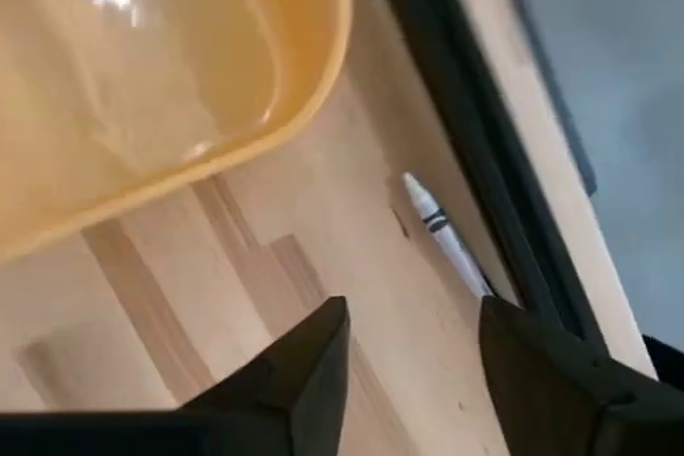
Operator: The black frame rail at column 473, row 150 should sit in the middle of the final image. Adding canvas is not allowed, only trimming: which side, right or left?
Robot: left
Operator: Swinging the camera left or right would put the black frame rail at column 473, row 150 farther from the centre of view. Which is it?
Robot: left
